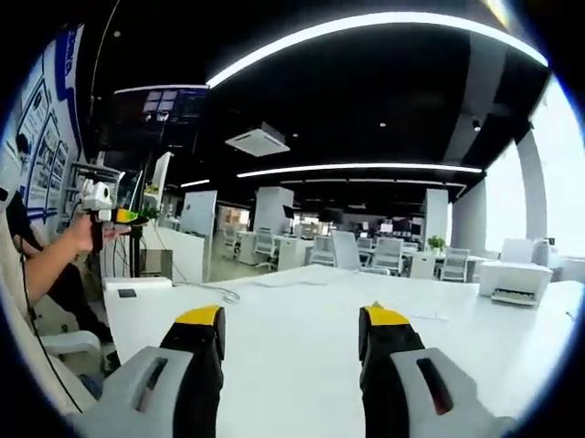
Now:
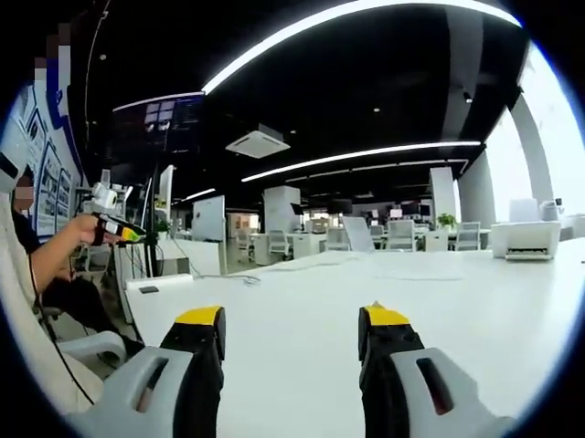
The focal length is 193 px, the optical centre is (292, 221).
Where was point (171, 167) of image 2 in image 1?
[168, 154]
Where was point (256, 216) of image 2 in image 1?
[247, 212]
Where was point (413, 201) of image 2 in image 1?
[405, 218]
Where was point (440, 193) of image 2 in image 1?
[433, 214]
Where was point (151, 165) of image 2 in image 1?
[145, 155]
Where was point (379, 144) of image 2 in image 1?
[380, 159]
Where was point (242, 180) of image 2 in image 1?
[238, 175]
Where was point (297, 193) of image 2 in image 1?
[290, 196]
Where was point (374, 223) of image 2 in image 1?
[363, 234]
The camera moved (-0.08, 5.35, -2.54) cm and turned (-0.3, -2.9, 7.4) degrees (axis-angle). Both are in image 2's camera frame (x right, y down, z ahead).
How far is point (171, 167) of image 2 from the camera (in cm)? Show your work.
In image 1: (168, 154)
Lens distortion: too large to triangulate
Depth ~ 287.6 cm
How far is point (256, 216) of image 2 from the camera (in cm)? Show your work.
In image 1: (247, 212)
Lens distortion: small
Without the rotation = (247, 212) rotated by (0.3, 2.9, -7.4) degrees = (256, 216)
Shift in x = 256 - 256 = 0 px, too small to triangulate
Depth ~ 499.1 cm
